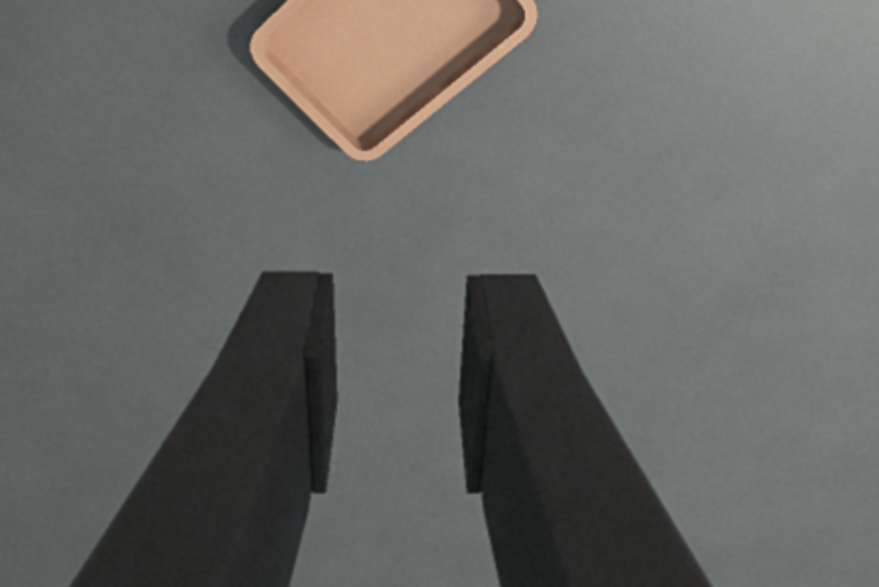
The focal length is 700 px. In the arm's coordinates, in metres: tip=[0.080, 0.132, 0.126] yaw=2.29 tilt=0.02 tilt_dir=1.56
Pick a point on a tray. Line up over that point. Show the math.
Tray: at (395, 23)
Spot straight below the gripper: (398, 14)
Gap right in the image ≈ -0.002 m
Gap up in the image ≈ -0.004 m
Image right, in the arm's axes = (cos(yaw), sin(yaw)) = (cos(2.29), sin(2.29)) = (-0.659, 0.752)
Image up, in the arm's axes = (-sin(yaw), cos(yaw)) = (-0.752, -0.659)
Move = gap right * image right + gap up * image up = -0.002 * (-0.659, 0.752) + (-0.004) * (-0.752, -0.659) = (0.004, 0.001) m
Goal = tip + move = (0.080, 0.132) + (0.004, 0.001) = (0.084, 0.133) m
Distance to move = sqrt(0.004^2 + 0.001^2) = 0.004 m
Lined up already (within 0.02 m)? 0.004 < 0.02, so yes
